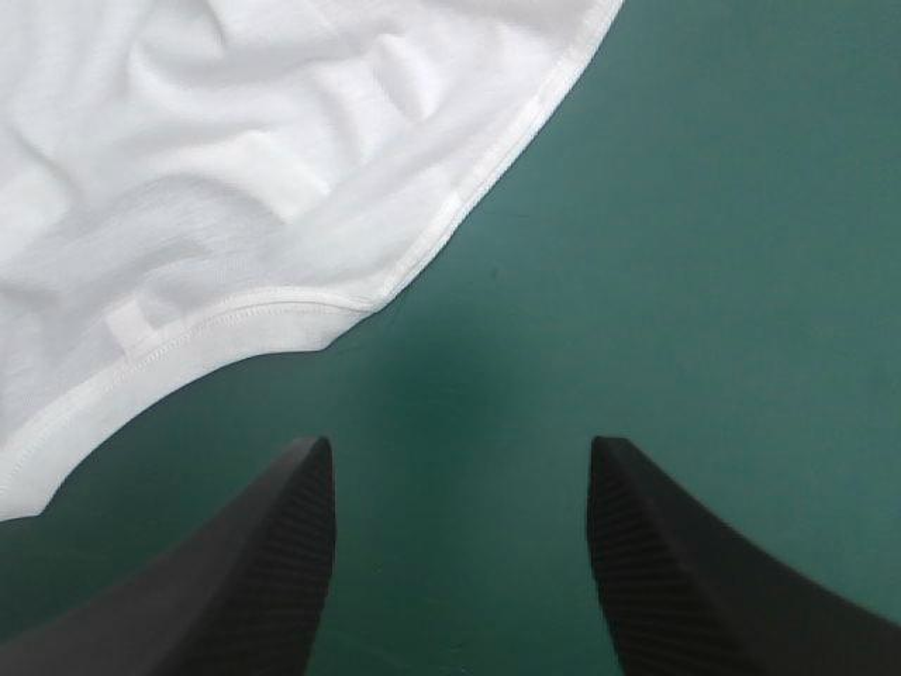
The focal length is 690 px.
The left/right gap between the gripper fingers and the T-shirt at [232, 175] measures 8.7 cm left.
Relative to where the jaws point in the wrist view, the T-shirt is 2.4 cm up.
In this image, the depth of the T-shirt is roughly 27.6 cm.
